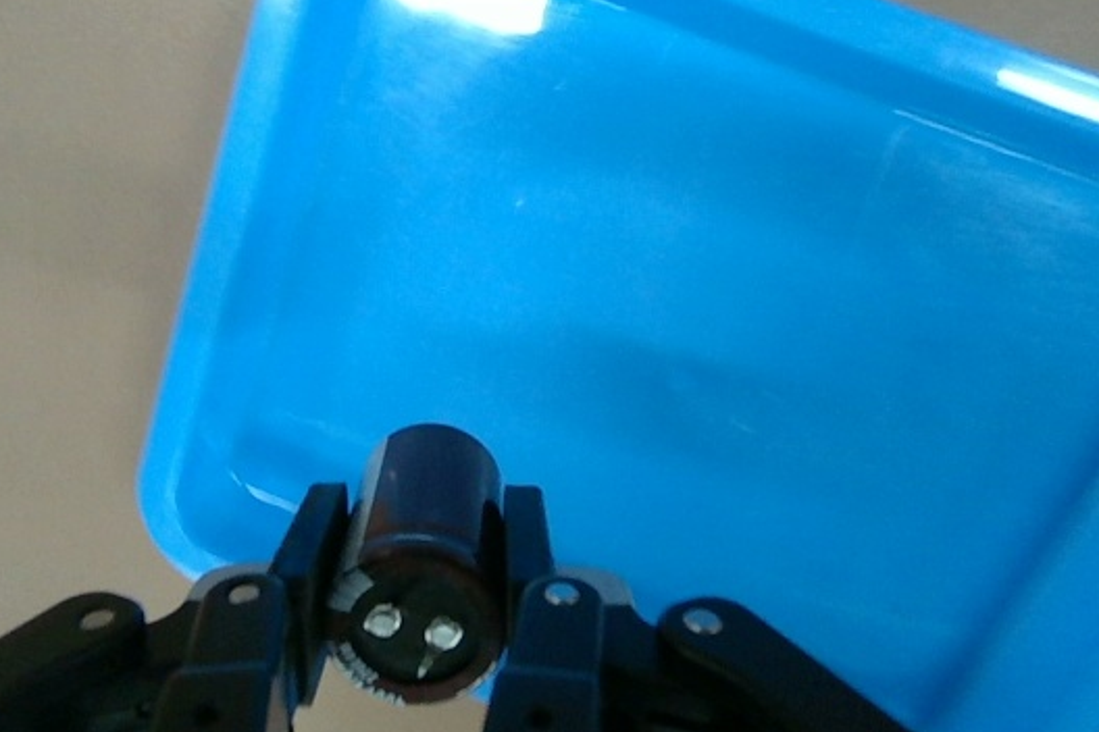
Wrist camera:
Q1. Please work out how wide the capacitor seen at (417,591) is.
A1. Around 2.6 cm, I'd say.

Q2. The capacitor seen at (417,591): how long?
A2. Roughly 5.0 cm at its longest.

Q3. Depth-wise, the capacitor seen at (417,591) or the blue tray seen at (750,246): which comes first?
A3. The capacitor is in front.

